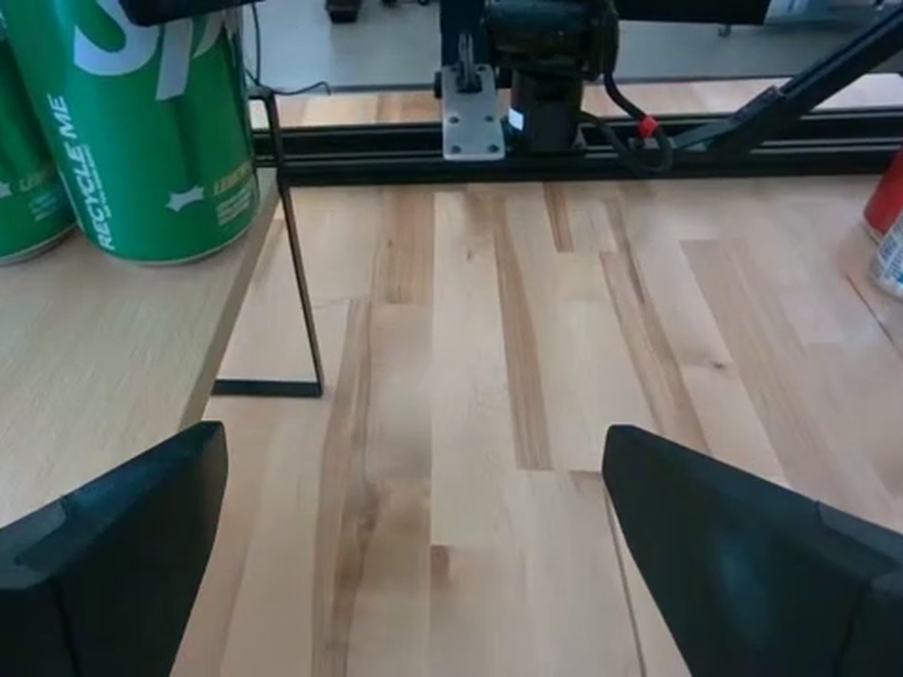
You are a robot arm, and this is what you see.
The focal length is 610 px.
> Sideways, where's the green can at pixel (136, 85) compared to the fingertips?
left: 0.072 meters
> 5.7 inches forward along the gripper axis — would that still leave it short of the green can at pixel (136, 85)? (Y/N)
N
